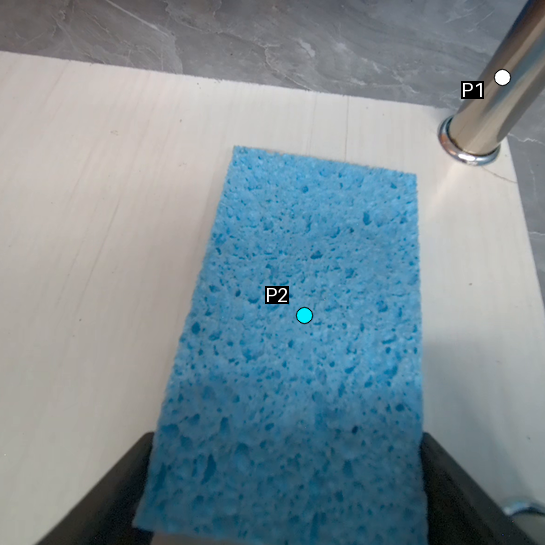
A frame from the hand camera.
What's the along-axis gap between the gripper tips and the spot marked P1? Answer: 8.3 centimetres.
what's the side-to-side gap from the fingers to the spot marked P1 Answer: Right 8.7 centimetres.
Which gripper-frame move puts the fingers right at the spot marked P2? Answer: Right 0.6 centimetres; up 2.9 centimetres; forward 2.4 centimetres.
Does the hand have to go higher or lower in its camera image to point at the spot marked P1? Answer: Up.
